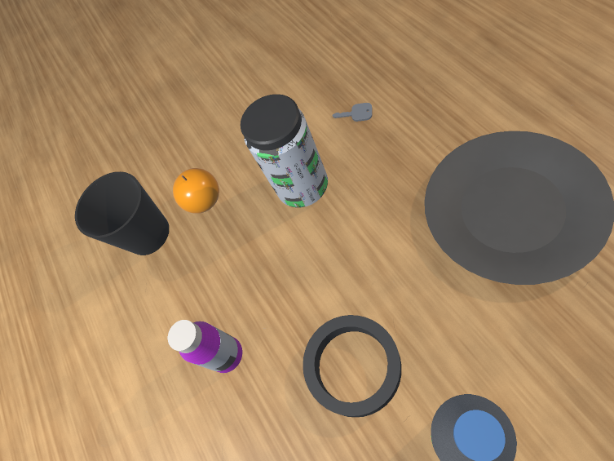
the cup @ x=115, y=209 camera depth: 60 centimeters
distance camera to the plate @ x=519, y=207: 51 centimeters
camera-nearest of the surface at x=514, y=41 and the jar @ x=284, y=149: the jar @ x=284, y=149
viewer distance to the surface at x=439, y=219: 51 centimeters
the surface at x=439, y=219 distance from the cup @ x=115, y=209: 42 centimeters
the surface at x=558, y=149 camera depth: 51 centimeters
the surface at x=311, y=383 depth from viewpoint: 46 centimeters
the jar @ x=284, y=149 distance from the plate @ x=519, y=207: 27 centimeters
